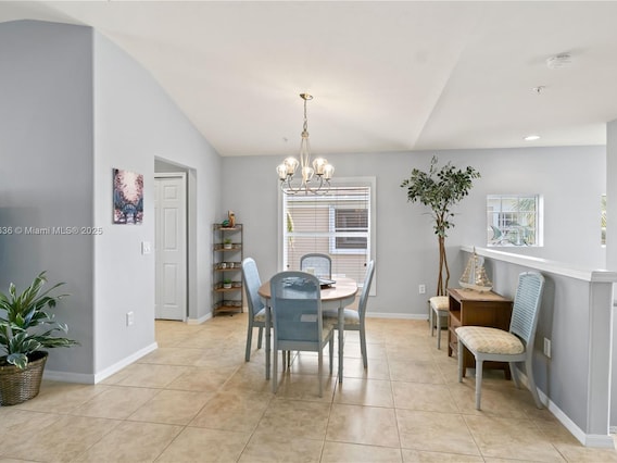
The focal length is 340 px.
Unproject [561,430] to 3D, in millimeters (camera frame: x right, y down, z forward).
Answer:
(1614, 1273, 2171)

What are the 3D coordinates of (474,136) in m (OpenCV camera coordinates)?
(2.03, -1.17, 4.17)

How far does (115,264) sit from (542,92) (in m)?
4.07

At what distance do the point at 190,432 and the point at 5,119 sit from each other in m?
3.03

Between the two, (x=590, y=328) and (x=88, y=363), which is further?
(x=88, y=363)

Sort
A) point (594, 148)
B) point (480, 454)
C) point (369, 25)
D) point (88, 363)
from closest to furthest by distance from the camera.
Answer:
point (480, 454) → point (369, 25) → point (88, 363) → point (594, 148)

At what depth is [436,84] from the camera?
2.99m

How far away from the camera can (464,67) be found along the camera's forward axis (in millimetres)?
2617

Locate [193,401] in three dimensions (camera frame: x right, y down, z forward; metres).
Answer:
(-0.86, 1.27, 2.56)

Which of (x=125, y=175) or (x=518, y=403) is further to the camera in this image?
(x=125, y=175)

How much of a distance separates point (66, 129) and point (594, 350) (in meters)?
4.10

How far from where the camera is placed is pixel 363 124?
4195 millimetres

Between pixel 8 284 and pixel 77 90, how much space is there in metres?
1.78

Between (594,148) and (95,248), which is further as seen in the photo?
(594,148)

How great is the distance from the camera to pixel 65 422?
229 centimetres

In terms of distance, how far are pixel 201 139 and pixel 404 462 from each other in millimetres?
4271

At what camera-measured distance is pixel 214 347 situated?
147 inches

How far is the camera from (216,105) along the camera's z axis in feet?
13.2

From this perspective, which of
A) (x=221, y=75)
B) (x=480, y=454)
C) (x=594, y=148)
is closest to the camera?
(x=480, y=454)

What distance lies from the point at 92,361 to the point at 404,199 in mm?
4072

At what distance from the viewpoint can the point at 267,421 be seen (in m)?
2.30

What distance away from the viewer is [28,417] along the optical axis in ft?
7.71

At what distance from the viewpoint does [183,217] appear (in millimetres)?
4672
